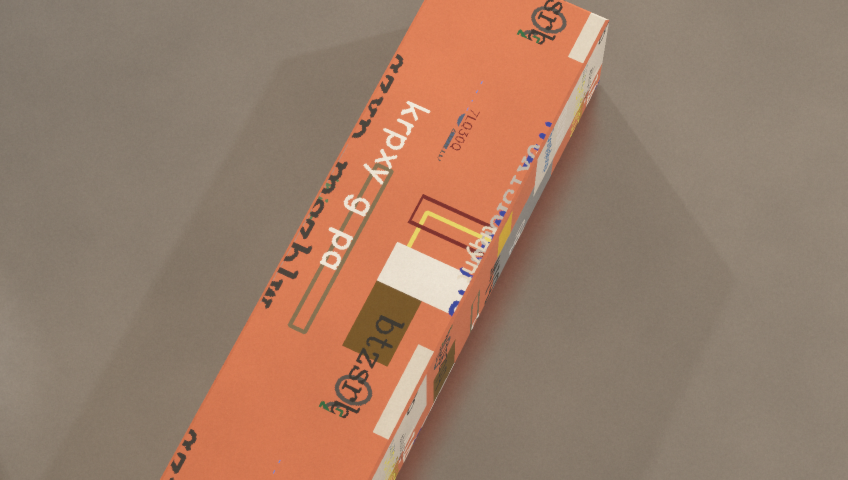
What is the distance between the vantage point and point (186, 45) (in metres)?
0.659

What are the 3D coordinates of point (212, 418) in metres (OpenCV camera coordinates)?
(-0.053, 0.044, 0.578)

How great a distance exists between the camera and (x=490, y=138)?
60.6 cm

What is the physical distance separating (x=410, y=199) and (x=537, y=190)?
4.7 centimetres

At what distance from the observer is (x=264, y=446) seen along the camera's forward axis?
1.886ft

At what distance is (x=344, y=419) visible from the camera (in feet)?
1.895

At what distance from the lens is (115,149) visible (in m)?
0.647

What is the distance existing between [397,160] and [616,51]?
89 millimetres

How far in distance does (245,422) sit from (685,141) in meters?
0.155

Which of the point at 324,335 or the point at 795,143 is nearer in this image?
the point at 324,335

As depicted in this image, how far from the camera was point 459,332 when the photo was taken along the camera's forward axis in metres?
0.607

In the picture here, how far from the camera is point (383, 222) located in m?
0.597

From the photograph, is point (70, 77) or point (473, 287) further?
point (70, 77)

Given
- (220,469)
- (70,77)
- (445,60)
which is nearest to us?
(220,469)

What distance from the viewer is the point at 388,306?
58.9 cm

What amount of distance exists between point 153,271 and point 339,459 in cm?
9.2

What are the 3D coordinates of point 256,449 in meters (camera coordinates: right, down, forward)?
(-0.041, 0.052, 0.575)

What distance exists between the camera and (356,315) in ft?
1.928

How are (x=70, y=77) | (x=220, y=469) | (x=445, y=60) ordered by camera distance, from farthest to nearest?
1. (x=70, y=77)
2. (x=445, y=60)
3. (x=220, y=469)

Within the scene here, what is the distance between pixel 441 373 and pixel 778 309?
0.313ft

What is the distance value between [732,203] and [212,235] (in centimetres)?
14.3

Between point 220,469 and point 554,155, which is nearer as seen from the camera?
point 220,469

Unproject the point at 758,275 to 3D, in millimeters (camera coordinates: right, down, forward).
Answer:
(91, 10, 634)
